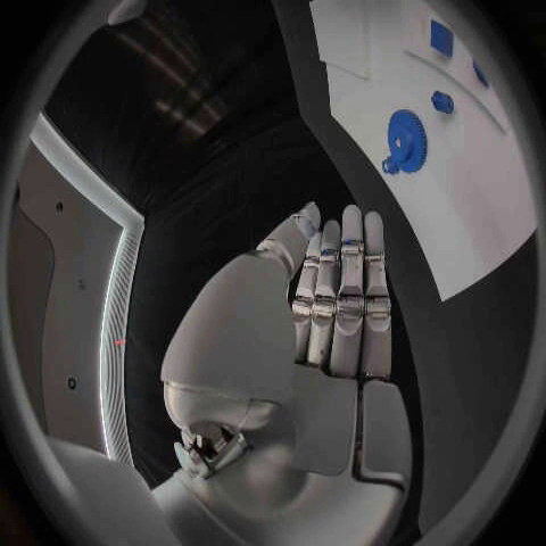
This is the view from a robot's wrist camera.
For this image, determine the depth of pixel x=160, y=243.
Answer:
I'd say 112.6 centimetres.
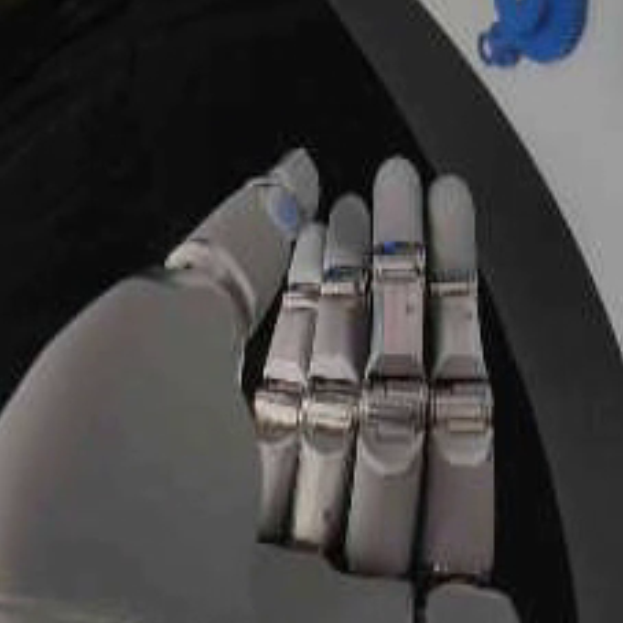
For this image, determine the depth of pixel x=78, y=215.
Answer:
I'd say 74.4 centimetres.
